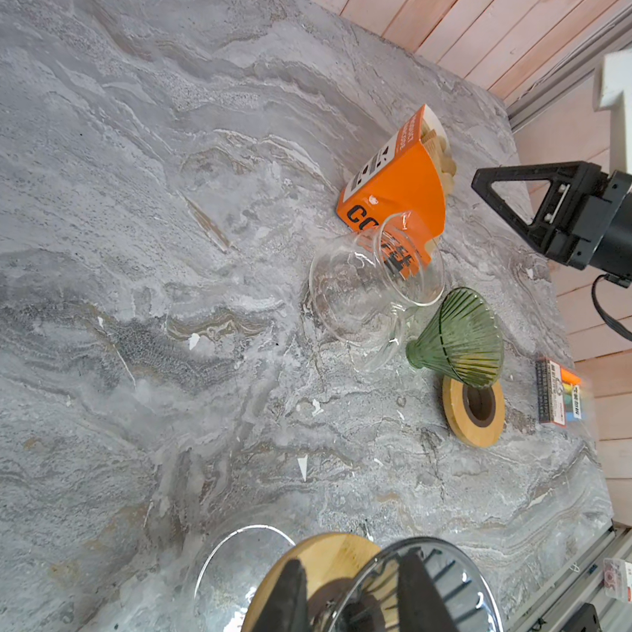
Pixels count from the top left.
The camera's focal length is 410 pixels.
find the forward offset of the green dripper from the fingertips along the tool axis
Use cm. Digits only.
32.6
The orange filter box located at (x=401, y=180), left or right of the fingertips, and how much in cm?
right by 5.1
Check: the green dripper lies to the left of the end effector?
no
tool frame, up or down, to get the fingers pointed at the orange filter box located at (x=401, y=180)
up
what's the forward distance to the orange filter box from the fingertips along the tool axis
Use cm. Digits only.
33.8
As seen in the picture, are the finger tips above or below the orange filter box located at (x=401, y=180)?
below
